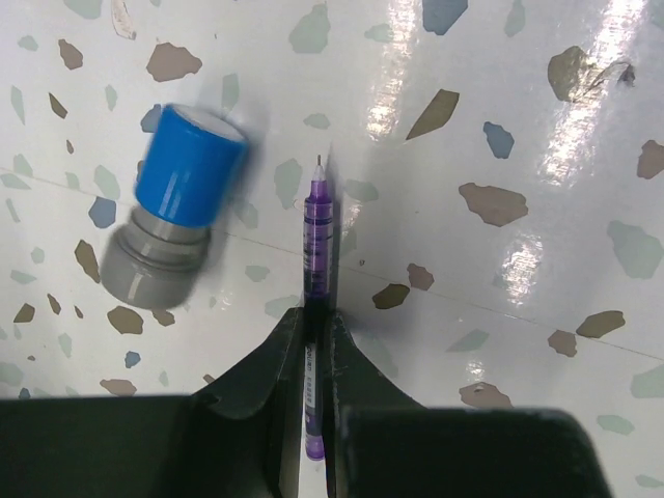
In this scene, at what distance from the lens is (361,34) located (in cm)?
11.8

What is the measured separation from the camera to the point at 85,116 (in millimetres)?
151

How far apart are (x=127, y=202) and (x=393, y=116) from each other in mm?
109

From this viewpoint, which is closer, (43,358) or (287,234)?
(287,234)

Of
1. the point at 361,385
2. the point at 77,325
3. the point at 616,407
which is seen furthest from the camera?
the point at 77,325

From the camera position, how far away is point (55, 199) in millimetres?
168

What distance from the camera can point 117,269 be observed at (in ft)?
0.42

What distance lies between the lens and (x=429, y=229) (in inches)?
5.20

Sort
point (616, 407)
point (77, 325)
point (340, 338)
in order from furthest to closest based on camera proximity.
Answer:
point (77, 325), point (616, 407), point (340, 338)

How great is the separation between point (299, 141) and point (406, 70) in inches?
1.58

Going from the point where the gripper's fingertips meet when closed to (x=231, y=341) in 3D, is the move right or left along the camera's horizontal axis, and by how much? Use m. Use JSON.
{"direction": "left", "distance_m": 0.036}

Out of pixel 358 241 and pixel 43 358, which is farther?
pixel 43 358

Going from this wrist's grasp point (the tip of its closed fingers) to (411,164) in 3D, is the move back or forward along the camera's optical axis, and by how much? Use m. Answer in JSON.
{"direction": "back", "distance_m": 0.021}

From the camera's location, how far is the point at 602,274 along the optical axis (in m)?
0.12

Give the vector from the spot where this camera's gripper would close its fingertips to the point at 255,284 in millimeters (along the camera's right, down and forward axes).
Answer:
(-24, -12, 8)

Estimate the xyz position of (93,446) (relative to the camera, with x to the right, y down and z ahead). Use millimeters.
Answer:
(-19, 15, 31)

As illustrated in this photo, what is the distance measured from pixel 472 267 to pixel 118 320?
0.15 m

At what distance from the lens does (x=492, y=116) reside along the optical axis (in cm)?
11.6

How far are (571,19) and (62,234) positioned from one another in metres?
0.20

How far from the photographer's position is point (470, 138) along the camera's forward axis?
12.0cm

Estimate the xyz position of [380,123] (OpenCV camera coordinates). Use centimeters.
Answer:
(1.3, -4.0, 12.5)

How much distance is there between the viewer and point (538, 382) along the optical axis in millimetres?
139

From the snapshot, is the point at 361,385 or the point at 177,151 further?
the point at 177,151

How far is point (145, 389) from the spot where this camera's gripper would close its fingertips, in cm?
10.3

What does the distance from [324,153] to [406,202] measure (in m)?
0.03

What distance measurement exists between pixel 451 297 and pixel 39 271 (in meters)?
0.18

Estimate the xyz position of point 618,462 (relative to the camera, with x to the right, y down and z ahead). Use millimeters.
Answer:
(99, 74, 141)
